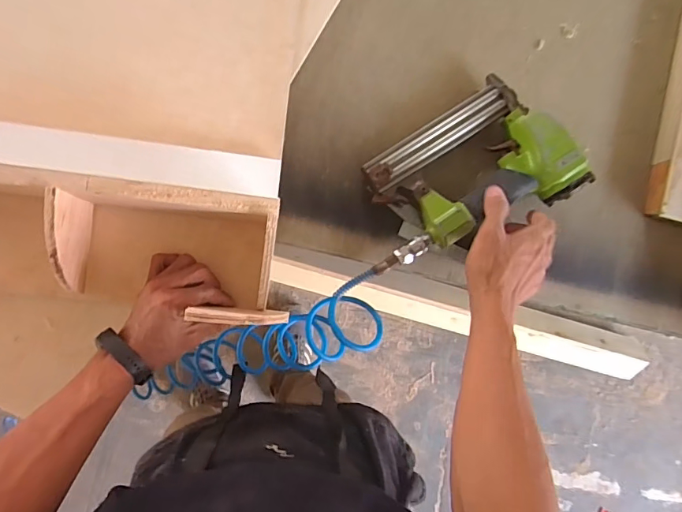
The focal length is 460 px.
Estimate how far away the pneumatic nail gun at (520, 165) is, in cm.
54.0
